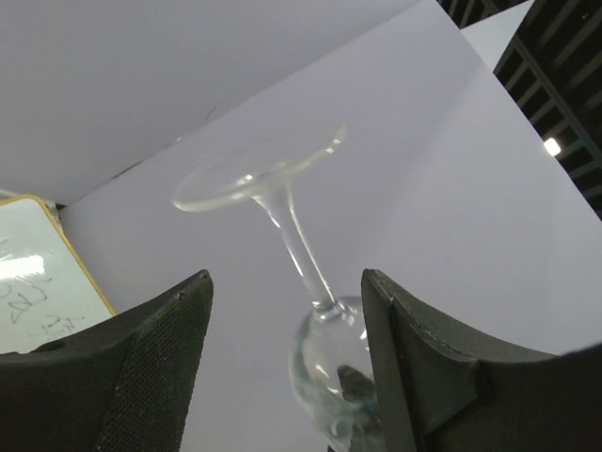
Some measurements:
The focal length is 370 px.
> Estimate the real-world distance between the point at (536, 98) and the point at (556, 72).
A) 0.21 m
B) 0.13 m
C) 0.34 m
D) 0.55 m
A
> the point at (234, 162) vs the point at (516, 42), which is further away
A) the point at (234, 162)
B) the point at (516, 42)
B
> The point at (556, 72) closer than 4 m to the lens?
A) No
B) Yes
B
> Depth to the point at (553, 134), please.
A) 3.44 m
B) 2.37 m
B
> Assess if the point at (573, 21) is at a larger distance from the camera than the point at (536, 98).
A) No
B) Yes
A
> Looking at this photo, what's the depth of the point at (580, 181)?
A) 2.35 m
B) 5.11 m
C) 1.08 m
A
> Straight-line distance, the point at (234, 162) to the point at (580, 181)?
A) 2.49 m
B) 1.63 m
A
